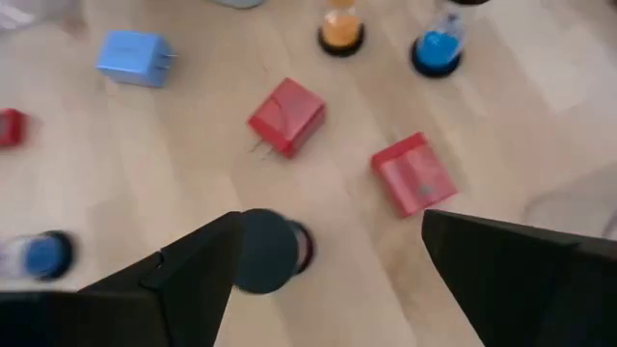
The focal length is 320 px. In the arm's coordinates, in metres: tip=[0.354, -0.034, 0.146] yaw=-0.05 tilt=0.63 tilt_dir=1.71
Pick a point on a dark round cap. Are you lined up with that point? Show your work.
Dark round cap: pixel (268, 255)
Spot straight below the gripper: (345, 244)
Offset right in the picture ≈ -0.040 m
Offset up in the picture ≈ -0.010 m
Picture right, in the arm's axes = (cos(yaw), sin(yaw)) = (cos(-0.05), sin(-0.05)) = (0.999, -0.050)
Picture up, in the arm's axes = (-sin(yaw), cos(yaw)) = (0.050, 0.999)
Move = offset right × picture right + offset up × picture up = -0.040 × (0.999, -0.050) + (-0.010) × (0.050, 0.999) = (-0.040, -0.008) m
Goal = tip + move = (0.354, -0.034) + (-0.040, -0.008) = (0.314, -0.042) m
Length of the move = √((-0.040)² + (-0.008)²) = 0.041 m
Lined up (within 0.02 m)? 0.041 ≥ 0.02, so no
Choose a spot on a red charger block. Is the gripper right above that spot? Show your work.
Red charger block: pixel (287, 117)
Spot straight below the gripper: (345, 244)
Offset right in the picture ≈ -0.045 m
Offset up in the picture ≈ 0.104 m
Picture right, in the arm's axes = (cos(yaw), sin(yaw)) = (cos(-0.05), sin(-0.05)) = (0.999, -0.050)
Picture up, in the arm's axes = (-sin(yaw), cos(yaw)) = (0.050, 0.999)
Move = offset right × picture right + offset up × picture up = -0.045 × (0.999, -0.050) + 0.104 × (0.050, 0.999) = (-0.040, 0.106) m
Goal = tip + move = (0.354, -0.034) + (-0.040, 0.106) = (0.314, 0.072) m
Length of the move = √((-0.040)² + 0.106²) = 0.113 m
Lined up (within 0.02 m)? 0.113 ≥ 0.02, so no
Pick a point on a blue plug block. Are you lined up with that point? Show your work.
Blue plug block: pixel (136, 58)
Spot straight below the gripper: (345, 244)
Offset right in the picture ≈ -0.193 m
Offset up in the picture ≈ 0.172 m
Picture right, in the arm's axes = (cos(yaw), sin(yaw)) = (cos(-0.05), sin(-0.05)) = (0.999, -0.050)
Picture up, in the arm's axes = (-sin(yaw), cos(yaw)) = (0.050, 0.999)
Move = offset right × picture right + offset up × picture up = -0.193 × (0.999, -0.050) + 0.172 × (0.050, 0.999) = (-0.184, 0.181) m
Goal = tip + move = (0.354, -0.034) + (-0.184, 0.181) = (0.170, 0.147) m
Length of the move = √((-0.184)² + 0.181²) = 0.258 m
Lined up (within 0.02 m)? 0.258 ≥ 0.02, so no
